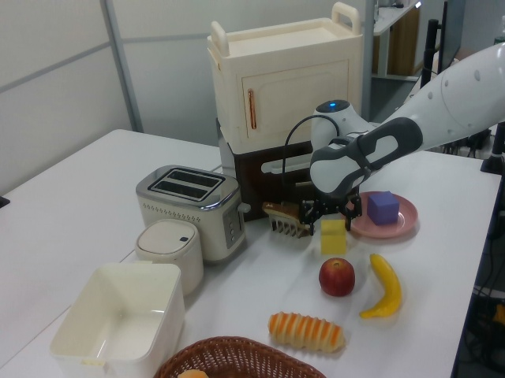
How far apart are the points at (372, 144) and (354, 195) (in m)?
0.341
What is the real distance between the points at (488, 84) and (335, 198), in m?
0.474
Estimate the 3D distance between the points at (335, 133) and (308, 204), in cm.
21.6
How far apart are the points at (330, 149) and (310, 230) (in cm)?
32.4
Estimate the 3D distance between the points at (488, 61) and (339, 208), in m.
0.526
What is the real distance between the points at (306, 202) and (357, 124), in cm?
25.1
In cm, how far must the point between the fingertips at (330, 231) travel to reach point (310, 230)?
5.4
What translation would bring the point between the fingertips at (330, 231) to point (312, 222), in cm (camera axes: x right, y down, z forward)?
-4.8, -2.4, -3.9
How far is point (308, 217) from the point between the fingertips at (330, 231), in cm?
7.2
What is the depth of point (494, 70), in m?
0.642
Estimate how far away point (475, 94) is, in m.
0.668
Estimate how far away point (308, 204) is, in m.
1.119
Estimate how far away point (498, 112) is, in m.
0.669
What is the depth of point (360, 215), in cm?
114.5
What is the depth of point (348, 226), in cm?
116.9
